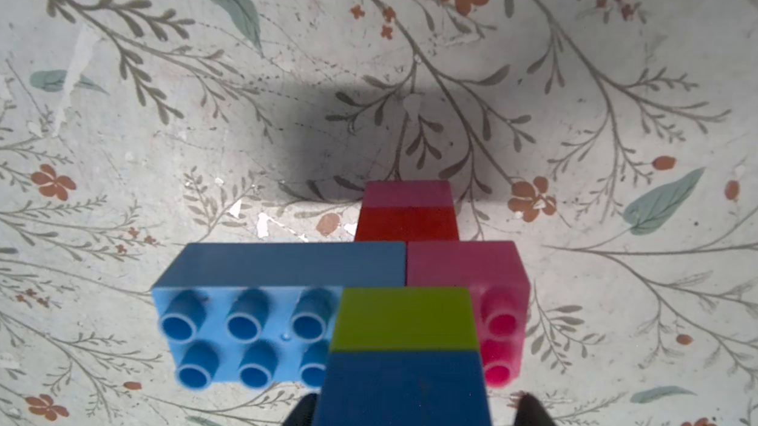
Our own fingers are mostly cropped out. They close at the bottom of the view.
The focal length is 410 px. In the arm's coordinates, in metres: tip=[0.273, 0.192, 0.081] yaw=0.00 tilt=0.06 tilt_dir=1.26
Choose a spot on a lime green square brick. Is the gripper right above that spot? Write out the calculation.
Lime green square brick: pixel (405, 320)
Where the gripper would land: (426, 416)
Gap right in the image ≈ -0.005 m
Gap up in the image ≈ 0.022 m
Image right, in the arm's axes = (cos(yaw), sin(yaw)) = (cos(0.00), sin(0.00)) = (1.000, 0.000)
Image up, in the arm's axes = (-sin(yaw), cos(yaw)) = (0.000, 1.000)
Move = gap right * image right + gap up * image up = -0.005 * (1.000, 0.000) + 0.022 * (0.000, 1.000) = (-0.005, 0.022) m
Goal = tip + move = (0.273, 0.192) + (-0.005, 0.022) = (0.268, 0.214) m
Distance to move = sqrt((-0.005)^2 + 0.022^2) = 0.023 m
Lined up (within 0.02 m)? 0.023 >= 0.02, so no
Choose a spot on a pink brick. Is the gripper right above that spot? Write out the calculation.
Pink brick: pixel (499, 299)
Where the gripper would land: (426, 416)
Gap right in the image ≈ 0.018 m
Gap up in the image ≈ 0.019 m
Image right, in the arm's axes = (cos(yaw), sin(yaw)) = (cos(0.00), sin(0.00)) = (1.000, 0.000)
Image up, in the arm's axes = (-sin(yaw), cos(yaw)) = (0.000, 1.000)
Move = gap right * image right + gap up * image up = 0.018 * (1.000, 0.000) + 0.019 * (0.000, 1.000) = (0.018, 0.019) m
Goal = tip + move = (0.273, 0.192) + (0.018, 0.019) = (0.291, 0.211) m
Distance to move = sqrt(0.018^2 + 0.019^2) = 0.026 m
Lined up (within 0.02 m)? 0.026 >= 0.02, so no
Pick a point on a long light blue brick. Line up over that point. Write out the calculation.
Long light blue brick: pixel (249, 312)
Where the gripper would land: (426, 416)
Gap right in the image ≈ -0.044 m
Gap up in the image ≈ 0.017 m
Image right, in the arm's axes = (cos(yaw), sin(yaw)) = (cos(0.00), sin(0.00)) = (1.000, 0.000)
Image up, in the arm's axes = (-sin(yaw), cos(yaw)) = (0.000, 1.000)
Move = gap right * image right + gap up * image up = -0.044 * (1.000, 0.000) + 0.017 * (0.000, 1.000) = (-0.044, 0.017) m
Goal = tip + move = (0.273, 0.192) + (-0.044, 0.017) = (0.229, 0.209) m
Distance to move = sqrt((-0.044)^2 + 0.017^2) = 0.047 m
Lined up to begin with (within 0.02 m)? 0.047 >= 0.02, so no
